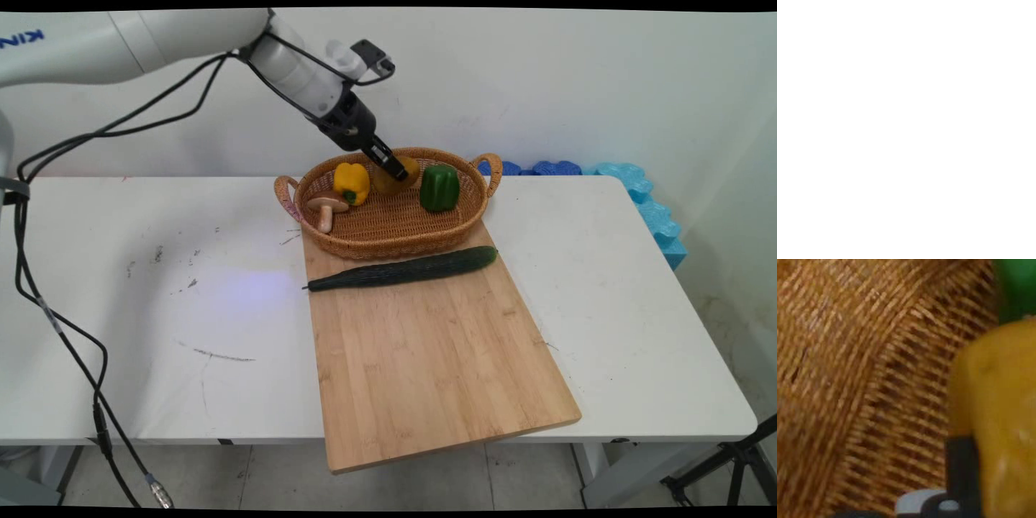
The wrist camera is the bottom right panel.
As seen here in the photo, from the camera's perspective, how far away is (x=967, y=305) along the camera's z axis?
0.324m

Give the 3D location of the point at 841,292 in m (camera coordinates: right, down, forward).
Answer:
(-0.026, -0.038, 0.307)

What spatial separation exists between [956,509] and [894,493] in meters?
0.167

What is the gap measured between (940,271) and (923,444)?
0.245 ft

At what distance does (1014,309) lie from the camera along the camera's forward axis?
261 mm

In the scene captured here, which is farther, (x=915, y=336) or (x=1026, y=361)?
(x=915, y=336)

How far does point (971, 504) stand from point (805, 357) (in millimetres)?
170

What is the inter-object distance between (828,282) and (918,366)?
0.051 meters

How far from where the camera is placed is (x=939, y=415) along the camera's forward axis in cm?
31.2

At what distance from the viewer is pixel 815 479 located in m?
0.301

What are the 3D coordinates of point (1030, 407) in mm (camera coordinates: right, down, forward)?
(29, 5, 182)

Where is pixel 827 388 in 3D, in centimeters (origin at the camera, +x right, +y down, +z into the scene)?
(-3.1, 0.0, 30.7)

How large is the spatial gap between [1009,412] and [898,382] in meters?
0.138

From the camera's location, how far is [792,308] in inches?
11.33

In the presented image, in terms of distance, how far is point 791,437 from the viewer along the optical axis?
297 millimetres

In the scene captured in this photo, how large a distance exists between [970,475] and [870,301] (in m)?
0.162

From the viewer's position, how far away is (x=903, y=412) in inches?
12.32

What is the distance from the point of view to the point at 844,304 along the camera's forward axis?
1.014 feet

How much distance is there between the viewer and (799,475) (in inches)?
11.70
